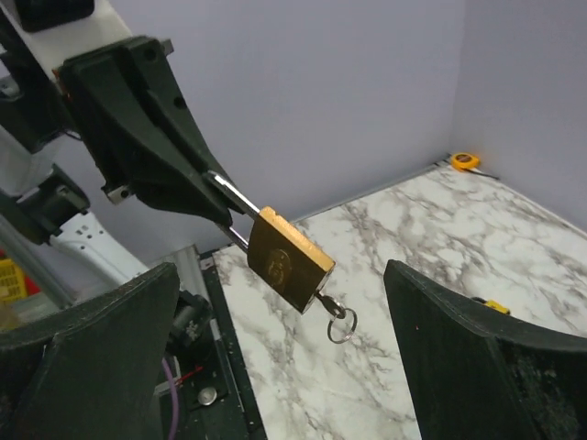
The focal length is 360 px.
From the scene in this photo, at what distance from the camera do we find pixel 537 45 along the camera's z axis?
26.77 inches

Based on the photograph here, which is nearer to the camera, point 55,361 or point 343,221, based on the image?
point 55,361

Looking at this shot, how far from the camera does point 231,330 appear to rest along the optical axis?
0.680m

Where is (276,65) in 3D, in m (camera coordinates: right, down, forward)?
(-0.038, -0.304, 0.697)

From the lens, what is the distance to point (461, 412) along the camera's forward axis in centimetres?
8.0

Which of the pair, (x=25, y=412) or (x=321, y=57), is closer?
(x=25, y=412)

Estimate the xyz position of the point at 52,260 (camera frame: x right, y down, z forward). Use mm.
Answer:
(-501, 80, 734)

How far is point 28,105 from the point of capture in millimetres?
292

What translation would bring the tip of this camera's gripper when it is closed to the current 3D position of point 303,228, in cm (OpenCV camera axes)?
(2.3, -0.4, 71.0)

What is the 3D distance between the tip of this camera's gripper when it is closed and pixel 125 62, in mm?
166

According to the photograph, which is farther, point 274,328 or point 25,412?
point 274,328

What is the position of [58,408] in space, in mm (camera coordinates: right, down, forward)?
(-48, 38, 72)

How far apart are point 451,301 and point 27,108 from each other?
34.7cm

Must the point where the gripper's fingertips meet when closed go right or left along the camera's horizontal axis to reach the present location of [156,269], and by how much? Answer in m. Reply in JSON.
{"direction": "left", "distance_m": 0.045}

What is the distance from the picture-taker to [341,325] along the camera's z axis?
650mm

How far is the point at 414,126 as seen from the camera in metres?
0.924

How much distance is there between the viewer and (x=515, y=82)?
0.754 metres

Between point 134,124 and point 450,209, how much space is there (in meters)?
0.770

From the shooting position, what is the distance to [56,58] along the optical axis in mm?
203

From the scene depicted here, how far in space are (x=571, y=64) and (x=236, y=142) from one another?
64.1 centimetres

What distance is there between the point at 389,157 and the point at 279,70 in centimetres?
39.3

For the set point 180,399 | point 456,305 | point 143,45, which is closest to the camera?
point 456,305

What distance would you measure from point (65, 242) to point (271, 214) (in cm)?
42.9

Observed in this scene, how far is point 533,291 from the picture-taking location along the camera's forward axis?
64.1 centimetres

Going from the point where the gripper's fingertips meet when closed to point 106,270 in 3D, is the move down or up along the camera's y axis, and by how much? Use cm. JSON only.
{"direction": "down", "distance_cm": 5.1}

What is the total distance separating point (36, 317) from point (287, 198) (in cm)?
61.2

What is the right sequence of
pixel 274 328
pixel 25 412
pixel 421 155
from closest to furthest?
1. pixel 25 412
2. pixel 274 328
3. pixel 421 155
